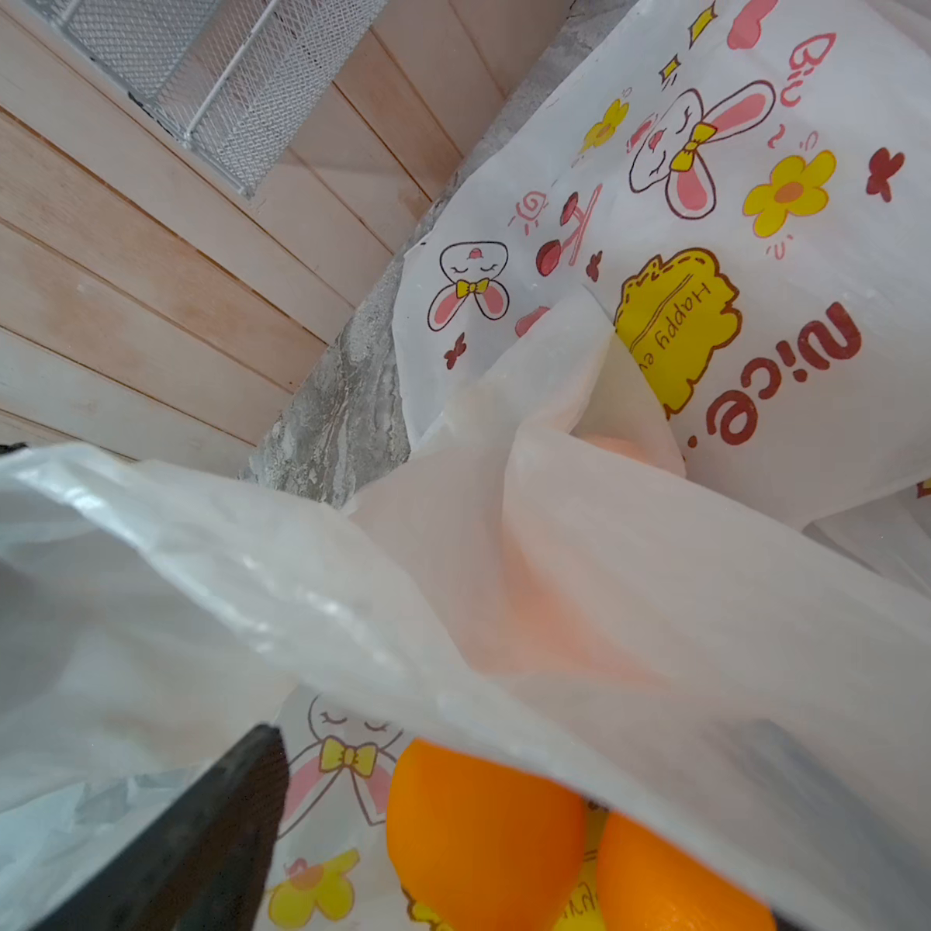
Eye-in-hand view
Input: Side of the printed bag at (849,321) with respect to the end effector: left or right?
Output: right
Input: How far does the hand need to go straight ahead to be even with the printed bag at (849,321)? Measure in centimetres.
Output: ~13.5cm
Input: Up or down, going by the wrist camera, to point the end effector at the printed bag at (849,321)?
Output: up
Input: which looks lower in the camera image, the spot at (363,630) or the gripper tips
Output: the gripper tips
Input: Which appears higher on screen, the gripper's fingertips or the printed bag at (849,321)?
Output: the printed bag at (849,321)
